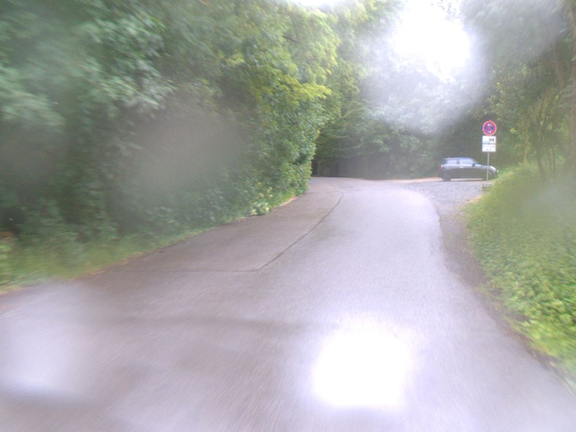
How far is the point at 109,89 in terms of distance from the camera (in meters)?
12.1

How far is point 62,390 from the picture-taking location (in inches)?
254

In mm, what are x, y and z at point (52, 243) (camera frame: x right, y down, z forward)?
(-3537, 380, 13628)

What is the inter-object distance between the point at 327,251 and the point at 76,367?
31.3 ft

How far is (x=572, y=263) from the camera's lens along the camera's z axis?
36.8ft

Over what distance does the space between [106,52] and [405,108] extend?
59254 mm

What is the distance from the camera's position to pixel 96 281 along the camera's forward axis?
12.9 m

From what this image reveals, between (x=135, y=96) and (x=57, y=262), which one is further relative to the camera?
(x=57, y=262)

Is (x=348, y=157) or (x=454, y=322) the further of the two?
(x=348, y=157)

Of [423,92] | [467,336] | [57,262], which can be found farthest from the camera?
[423,92]

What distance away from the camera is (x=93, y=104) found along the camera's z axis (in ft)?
38.4

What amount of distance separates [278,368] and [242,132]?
16.2m

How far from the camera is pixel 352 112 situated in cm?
7371

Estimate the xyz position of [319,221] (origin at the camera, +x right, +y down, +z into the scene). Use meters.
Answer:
(0.84, 0.13, 23.67)

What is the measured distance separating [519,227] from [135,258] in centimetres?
757

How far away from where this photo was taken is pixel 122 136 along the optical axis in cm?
1516

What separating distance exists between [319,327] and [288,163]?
28994mm

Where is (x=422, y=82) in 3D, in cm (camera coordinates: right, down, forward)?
(1105, -1055, 7204)

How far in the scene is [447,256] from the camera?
16.2 metres

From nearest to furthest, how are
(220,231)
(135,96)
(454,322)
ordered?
(454,322) < (135,96) < (220,231)

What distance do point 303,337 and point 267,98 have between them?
1671 cm

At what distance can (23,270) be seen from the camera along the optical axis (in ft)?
41.5

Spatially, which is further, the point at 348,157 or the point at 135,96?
the point at 348,157
